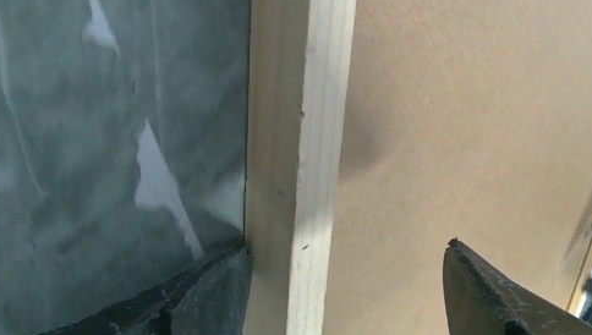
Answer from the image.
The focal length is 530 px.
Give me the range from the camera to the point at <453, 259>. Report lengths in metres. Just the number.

0.126

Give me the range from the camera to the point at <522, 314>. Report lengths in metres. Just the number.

0.085

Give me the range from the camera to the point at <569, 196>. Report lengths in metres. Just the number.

0.321

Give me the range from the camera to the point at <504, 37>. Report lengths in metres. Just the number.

0.199

